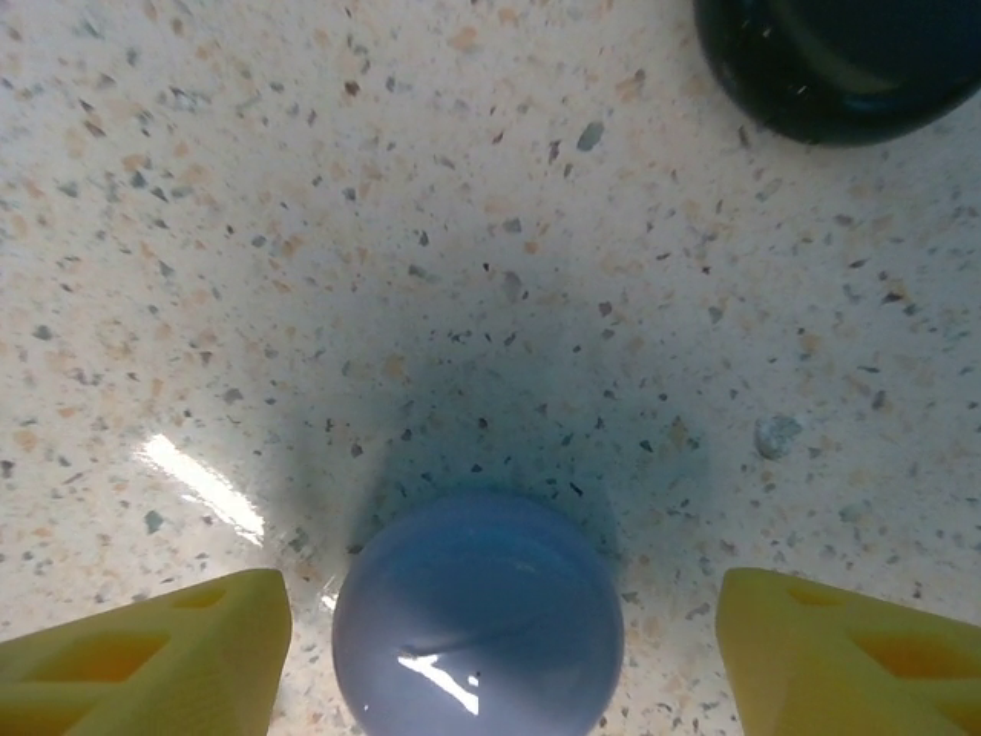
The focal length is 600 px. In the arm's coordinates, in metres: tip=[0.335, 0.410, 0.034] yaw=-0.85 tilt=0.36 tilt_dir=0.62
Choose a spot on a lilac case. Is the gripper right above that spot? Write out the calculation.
Lilac case: pixel (479, 615)
Going straight down, the gripper lands at: (501, 594)
Error right in the picture: about -0.003 m
Error up in the picture: about -0.004 m
Picture right, in the arm's axes = (cos(yaw), sin(yaw)) = (cos(-0.85), sin(-0.85)) = (0.660, -0.751)
Picture up, in the arm's axes = (-sin(yaw), cos(yaw)) = (0.751, 0.660)
Move = error right * picture right + error up * picture up = -0.003 * (0.660, -0.751) + (-0.004) * (0.751, 0.660) = (-0.005, 0.000) m
Target = tip + move = (0.335, 0.410) + (-0.005, 0.000) = (0.330, 0.410) m
Length of the move = sqrt((-0.005)^2 + 0.000^2) = 0.005 m
Lined up (within 0.02 m)? 0.005 < 0.02, so yes
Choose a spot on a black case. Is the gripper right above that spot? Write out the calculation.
Black case: pixel (836, 63)
Going straight down, the gripper lands at: (501, 594)
Error right in the picture: about 0.049 m
Error up in the picture: about 0.079 m
Picture right, in the arm's axes = (cos(yaw), sin(yaw)) = (cos(-0.85), sin(-0.85)) = (0.660, -0.751)
Picture up, in the arm's axes = (-sin(yaw), cos(yaw)) = (0.751, 0.660)
Move = error right * picture right + error up * picture up = 0.049 * (0.660, -0.751) + 0.079 * (0.751, 0.660) = (0.092, 0.015) m
Target = tip + move = (0.335, 0.410) + (0.092, 0.015) = (0.427, 0.425) m
Length of the move = sqrt(0.092^2 + 0.015^2) = 0.093 m
Lined up (within 0.02 m)? 0.093 >= 0.02, so no
